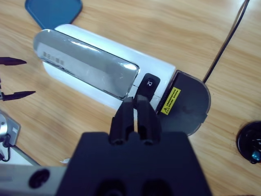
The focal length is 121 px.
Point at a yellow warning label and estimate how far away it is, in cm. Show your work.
Location: (171, 101)
Edge pixels: (163, 113), (177, 88)
Span in pixels = sqrt((177 - 163)**2 + (113 - 88)**2) = 29 px
Real span ~ 4.6 cm
Depth = focal length * real span / span in pixels = 121 * 4.6 / 29 = 19.2 cm
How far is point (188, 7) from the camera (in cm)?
34.0
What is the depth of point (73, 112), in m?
0.43
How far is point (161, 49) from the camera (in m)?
0.36
